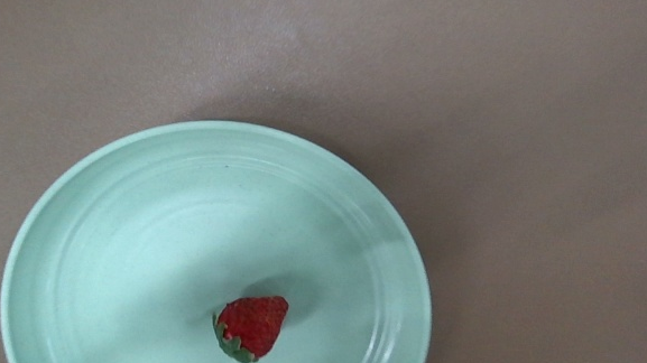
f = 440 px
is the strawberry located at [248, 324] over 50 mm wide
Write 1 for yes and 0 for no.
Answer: 0
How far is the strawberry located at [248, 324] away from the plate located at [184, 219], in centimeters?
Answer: 5.8 cm
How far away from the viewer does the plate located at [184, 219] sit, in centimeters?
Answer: 20.8 cm
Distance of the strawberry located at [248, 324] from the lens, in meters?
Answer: 0.201 m
